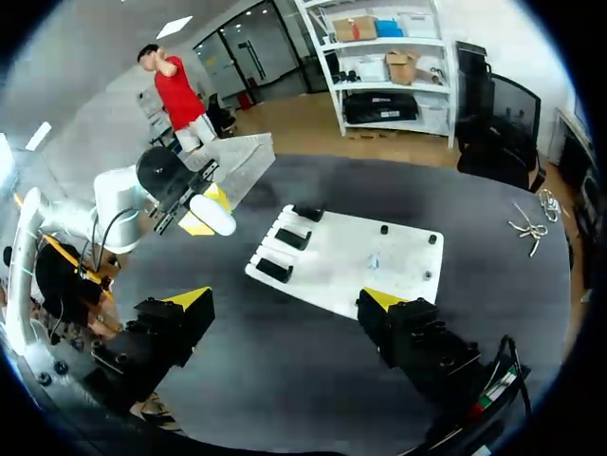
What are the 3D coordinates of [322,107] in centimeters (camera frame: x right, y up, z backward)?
(46.1, 172.2, -267.9)

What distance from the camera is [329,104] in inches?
107.76

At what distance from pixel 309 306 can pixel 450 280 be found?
0.208 meters

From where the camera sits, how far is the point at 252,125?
10.247 feet

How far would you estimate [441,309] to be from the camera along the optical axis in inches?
7.55

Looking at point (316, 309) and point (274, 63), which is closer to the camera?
point (316, 309)

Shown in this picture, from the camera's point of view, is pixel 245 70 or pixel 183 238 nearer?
pixel 183 238

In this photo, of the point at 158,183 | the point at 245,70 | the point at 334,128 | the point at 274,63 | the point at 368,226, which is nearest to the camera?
the point at 158,183

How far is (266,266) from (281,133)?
253.0 cm

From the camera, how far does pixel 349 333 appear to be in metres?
0.223

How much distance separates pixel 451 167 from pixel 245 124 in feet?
10.918

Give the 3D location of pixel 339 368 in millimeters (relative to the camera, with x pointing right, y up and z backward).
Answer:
(58, -183, -197)

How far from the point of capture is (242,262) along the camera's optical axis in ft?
1.181

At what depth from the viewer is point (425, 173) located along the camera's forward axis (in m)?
0.344

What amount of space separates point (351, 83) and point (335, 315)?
75.27 inches

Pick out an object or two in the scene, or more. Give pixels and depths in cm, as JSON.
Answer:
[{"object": "stands", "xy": [290, 239], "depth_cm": 32.1}, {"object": "held case", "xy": [214, 214], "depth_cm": 18.9}, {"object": "board", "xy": [331, 267], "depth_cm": 28.7}]

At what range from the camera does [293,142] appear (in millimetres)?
2198

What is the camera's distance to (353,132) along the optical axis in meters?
1.896
